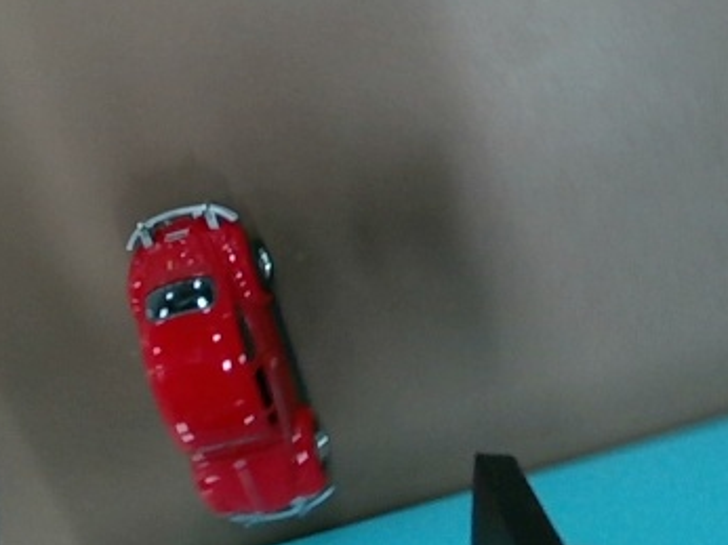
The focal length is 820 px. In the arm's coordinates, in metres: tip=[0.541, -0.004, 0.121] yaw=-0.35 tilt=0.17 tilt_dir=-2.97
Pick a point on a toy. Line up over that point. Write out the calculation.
Toy: at (221, 373)
Where the gripper would land: (311, 283)
Error right in the image ~ -0.022 m
Error up in the image ~ -0.015 m
Image right, in the arm's axes = (cos(yaw), sin(yaw)) = (cos(-0.35), sin(-0.35)) = (0.939, -0.343)
Image up, in the arm's axes = (-sin(yaw), cos(yaw)) = (0.343, 0.939)
Move = error right * image right + error up * image up = -0.022 * (0.939, -0.343) + (-0.015) * (0.343, 0.939) = (-0.026, -0.007) m
Target = tip + move = (0.541, -0.004) + (-0.026, -0.007) = (0.515, -0.011) m
Length of the move = sqrt((-0.026)**2 + (-0.007)**2) = 0.027 m
Already lined up (within 0.02 m)? 0.027 >= 0.02, so no
